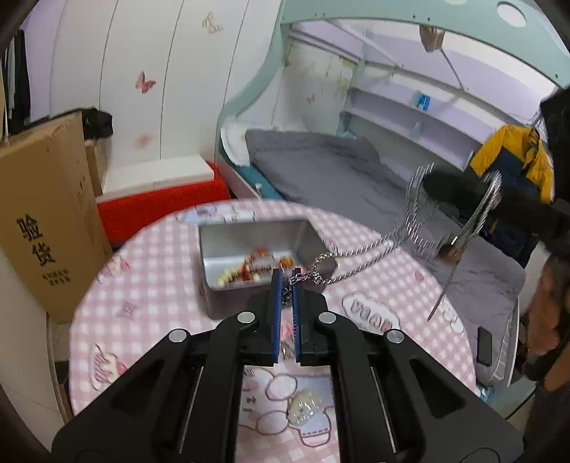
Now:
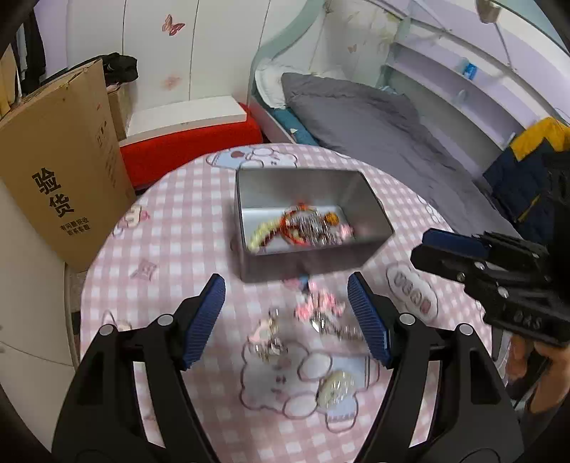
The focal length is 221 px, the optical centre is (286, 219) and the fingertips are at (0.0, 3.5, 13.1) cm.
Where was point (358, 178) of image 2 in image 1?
[305, 224]
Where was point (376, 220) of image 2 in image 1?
[321, 257]
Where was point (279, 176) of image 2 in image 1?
[235, 229]
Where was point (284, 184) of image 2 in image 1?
[243, 236]
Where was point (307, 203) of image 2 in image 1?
[265, 251]
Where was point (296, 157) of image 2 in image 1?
[254, 212]
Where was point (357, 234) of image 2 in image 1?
[311, 272]
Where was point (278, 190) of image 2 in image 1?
[238, 241]
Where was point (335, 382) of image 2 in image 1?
[302, 400]
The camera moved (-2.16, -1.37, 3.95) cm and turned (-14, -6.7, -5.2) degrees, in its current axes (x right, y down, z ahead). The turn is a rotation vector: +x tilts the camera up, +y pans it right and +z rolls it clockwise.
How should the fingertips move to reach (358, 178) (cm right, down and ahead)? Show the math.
In image 1: (305, 224)
Lens distortion: too large to triangulate
Estimated depth ≈ 24.2 cm
Right of the camera ≈ 8.3 cm
Down from the camera ≈ -4.8 cm
Offset = (right, down, depth) - fingertips = (8.3, -4.8, 24.2) - (0.0, 3.5, 13.1) = (8.3, -8.3, 11.1) cm
Between the fingers? no
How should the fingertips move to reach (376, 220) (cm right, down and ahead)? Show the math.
In image 1: (321, 257)
Lens distortion: too large to triangulate
Estimated depth ≈ 21.7 cm
Right of the camera ≈ 9.3 cm
Down from the camera ≈ 0.0 cm
Offset = (right, down, depth) - fingertips = (9.3, 0.0, 21.7) - (0.0, 3.5, 13.1) = (9.3, -3.5, 8.6) cm
Between the fingers? no
